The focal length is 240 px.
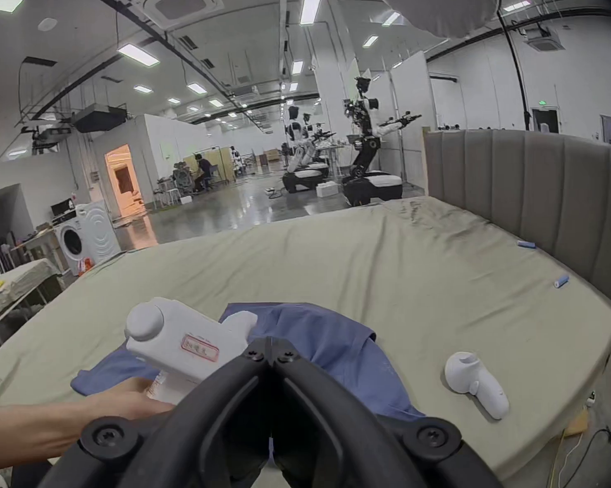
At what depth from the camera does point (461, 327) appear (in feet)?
1.232

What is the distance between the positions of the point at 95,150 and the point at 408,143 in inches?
352.44

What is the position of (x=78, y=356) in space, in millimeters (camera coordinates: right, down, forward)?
(-562, 295, 354)

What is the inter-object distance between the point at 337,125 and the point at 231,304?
6.211 meters

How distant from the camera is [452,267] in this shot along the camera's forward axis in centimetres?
55.4

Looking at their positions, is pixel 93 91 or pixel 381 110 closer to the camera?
pixel 381 110

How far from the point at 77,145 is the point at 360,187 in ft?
27.138

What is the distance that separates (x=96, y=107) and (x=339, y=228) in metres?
7.305

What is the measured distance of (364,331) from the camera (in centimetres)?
39.1

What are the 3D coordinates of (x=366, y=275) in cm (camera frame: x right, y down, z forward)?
(15.8, 8.1, 59.3)

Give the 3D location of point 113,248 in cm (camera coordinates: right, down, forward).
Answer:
(-253.4, 6.0, 240.7)

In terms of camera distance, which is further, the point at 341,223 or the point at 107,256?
the point at 107,256

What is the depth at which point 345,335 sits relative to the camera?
1.259ft

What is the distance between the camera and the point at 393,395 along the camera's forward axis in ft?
0.877

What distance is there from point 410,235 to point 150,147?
24.992ft

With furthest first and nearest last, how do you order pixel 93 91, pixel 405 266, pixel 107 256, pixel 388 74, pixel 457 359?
pixel 93 91, pixel 388 74, pixel 107 256, pixel 405 266, pixel 457 359

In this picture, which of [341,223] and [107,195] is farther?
[107,195]

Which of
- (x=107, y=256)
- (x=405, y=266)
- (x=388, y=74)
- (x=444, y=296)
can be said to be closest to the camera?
(x=444, y=296)

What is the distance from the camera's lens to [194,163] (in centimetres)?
650.6

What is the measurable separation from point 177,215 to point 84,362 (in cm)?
474.6

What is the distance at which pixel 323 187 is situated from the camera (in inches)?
138.45

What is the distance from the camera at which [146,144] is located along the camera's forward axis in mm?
5634

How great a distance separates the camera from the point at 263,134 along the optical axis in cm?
717.6
